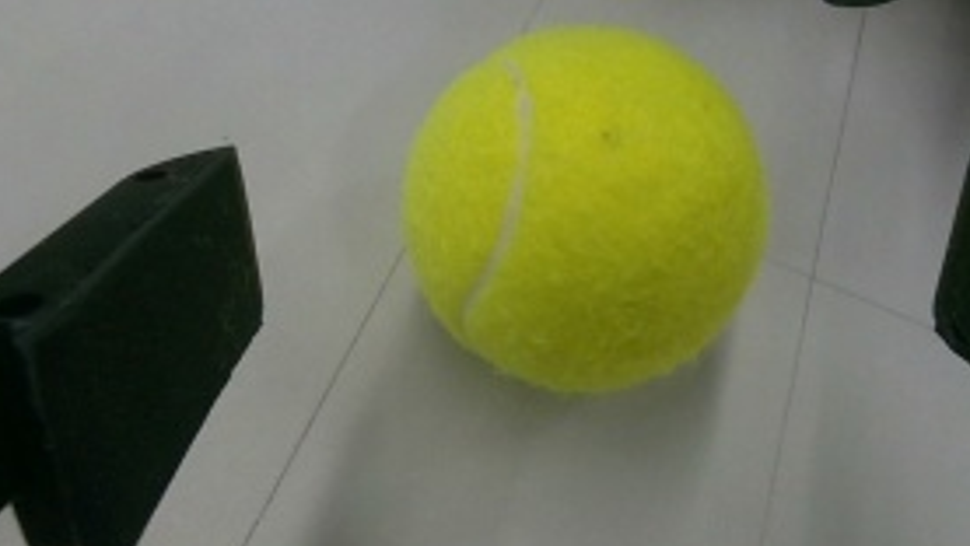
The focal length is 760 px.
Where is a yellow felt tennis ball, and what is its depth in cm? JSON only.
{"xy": [583, 204], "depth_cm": 11.1}
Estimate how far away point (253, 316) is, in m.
0.093
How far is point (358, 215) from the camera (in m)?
0.170
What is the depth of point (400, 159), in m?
0.180
